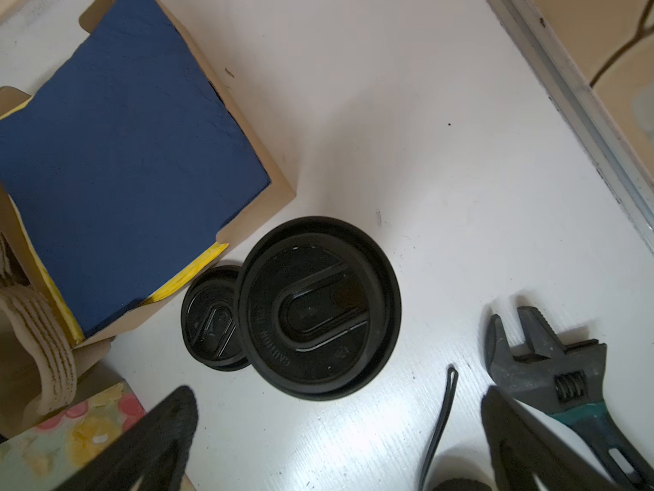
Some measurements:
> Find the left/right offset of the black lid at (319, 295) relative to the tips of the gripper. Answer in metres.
0.008 to the left
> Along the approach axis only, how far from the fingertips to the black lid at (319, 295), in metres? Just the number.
0.052
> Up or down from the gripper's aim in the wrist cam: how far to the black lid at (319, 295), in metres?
0.001 up
